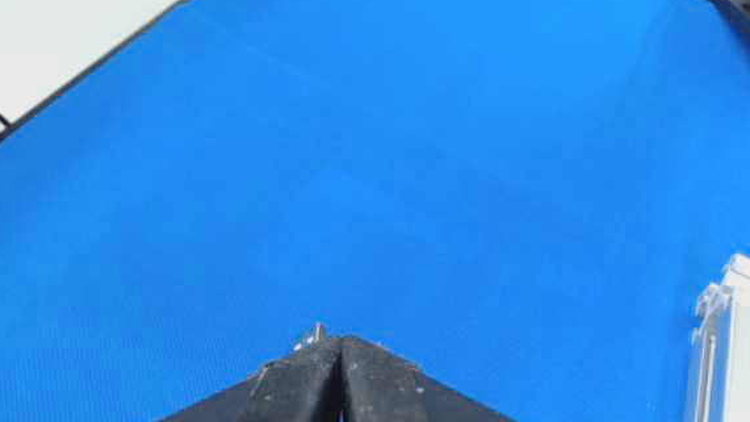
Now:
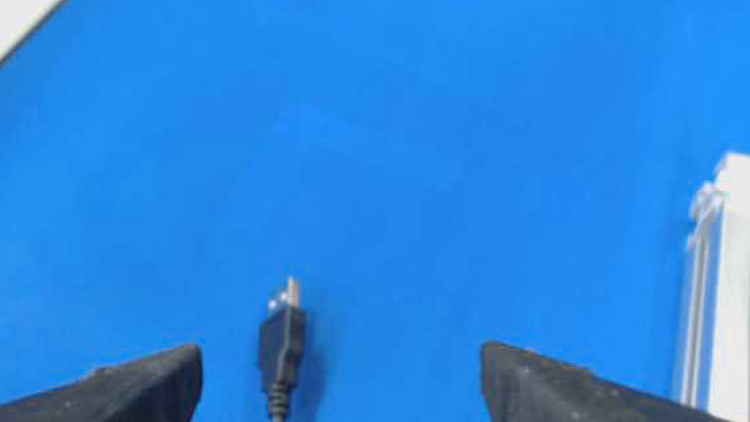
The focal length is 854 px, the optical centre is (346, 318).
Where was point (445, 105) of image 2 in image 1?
[469, 187]
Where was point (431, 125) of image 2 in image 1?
[455, 202]
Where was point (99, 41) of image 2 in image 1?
[146, 91]
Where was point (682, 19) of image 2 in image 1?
[689, 137]
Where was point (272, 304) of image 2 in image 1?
[298, 347]
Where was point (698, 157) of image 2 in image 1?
[703, 260]
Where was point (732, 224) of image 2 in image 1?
[740, 317]
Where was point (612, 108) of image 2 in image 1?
[624, 207]
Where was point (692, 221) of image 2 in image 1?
[698, 316]
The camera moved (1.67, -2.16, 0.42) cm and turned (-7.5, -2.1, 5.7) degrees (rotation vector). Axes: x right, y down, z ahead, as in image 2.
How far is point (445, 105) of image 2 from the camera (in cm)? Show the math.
Match in image 1: (469, 187)
Lens distortion: small
With the camera's turn undone = (469, 187) rotated by (7.5, 2.1, -5.7) degrees = (486, 55)
Parallax in y = 55 - 105 = -50 px
Pixels from centre = 55 - 318 = -263 px
Depth = (focal length * move down - pixels from centre * move ahead) / parallax = (854 * (-2.16) - (-263) * 0.42) / (-50) = (-1844.64 - (-110.46)) / (-50) = -1734.18 / (-50) = 34.7 cm
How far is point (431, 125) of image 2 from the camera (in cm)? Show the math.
Match in image 1: (455, 202)
Lens distortion: small
With the camera's turn undone = (455, 202) rotated by (7.5, 2.1, -5.7) degrees = (472, 72)
Parallax in y = 72 - 125 = -53 px
Pixels from centre = 72 - 318 = -246 px
Depth = (focal length * move down - pixels from centre * move ahead) / parallax = (854 * (-2.16) - (-246) * 0.42) / (-53) = (-1844.64 - (-103.32)) / (-53) = -1741.32 / (-53) = 32.9 cm
